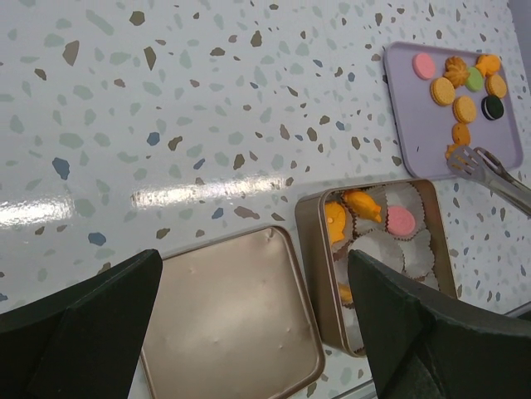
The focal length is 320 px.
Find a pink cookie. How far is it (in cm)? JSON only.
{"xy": [423, 62], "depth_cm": 52.3}
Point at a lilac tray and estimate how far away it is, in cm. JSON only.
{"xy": [425, 124], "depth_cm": 51.3}
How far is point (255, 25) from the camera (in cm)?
40.8
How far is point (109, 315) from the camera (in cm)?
9.9
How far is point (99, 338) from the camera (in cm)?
9.3
